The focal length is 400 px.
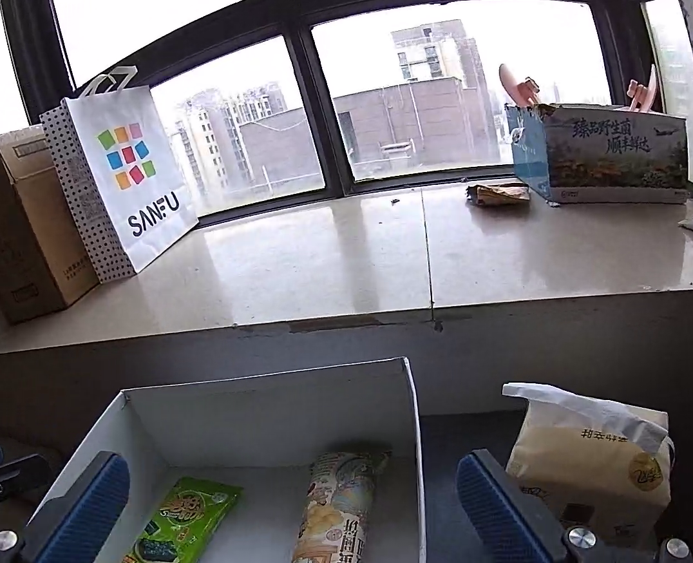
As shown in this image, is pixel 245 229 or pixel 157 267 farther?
pixel 245 229

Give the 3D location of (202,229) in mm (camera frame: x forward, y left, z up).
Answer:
(927, 348, 136)

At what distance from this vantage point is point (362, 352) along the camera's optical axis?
0.385 meters

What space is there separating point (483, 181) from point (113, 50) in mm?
994

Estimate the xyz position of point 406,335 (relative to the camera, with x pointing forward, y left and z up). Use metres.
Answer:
(0.371, -0.057, -0.050)

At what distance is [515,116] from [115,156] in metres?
0.788

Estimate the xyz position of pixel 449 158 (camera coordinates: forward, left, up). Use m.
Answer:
(0.848, -0.237, 0.279)

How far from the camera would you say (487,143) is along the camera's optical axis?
0.817 metres

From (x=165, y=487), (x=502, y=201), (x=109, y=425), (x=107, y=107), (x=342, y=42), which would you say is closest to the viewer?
(x=109, y=425)

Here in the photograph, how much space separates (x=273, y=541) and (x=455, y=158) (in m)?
0.814

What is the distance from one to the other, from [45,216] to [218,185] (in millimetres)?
449

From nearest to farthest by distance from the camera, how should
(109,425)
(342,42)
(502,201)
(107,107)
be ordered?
(109,425), (502,201), (107,107), (342,42)

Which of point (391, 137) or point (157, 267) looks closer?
point (157, 267)

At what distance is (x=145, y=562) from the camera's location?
0.255 m

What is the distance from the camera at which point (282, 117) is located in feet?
2.830

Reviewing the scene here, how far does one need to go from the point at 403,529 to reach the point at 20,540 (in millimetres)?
297

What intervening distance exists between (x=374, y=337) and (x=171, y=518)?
0.875 ft

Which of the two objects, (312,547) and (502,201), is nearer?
(312,547)

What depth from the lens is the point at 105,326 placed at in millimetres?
494

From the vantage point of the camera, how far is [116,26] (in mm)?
781

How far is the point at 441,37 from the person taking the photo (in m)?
0.729

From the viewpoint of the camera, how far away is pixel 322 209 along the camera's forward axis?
806 mm

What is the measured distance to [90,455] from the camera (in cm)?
27.7
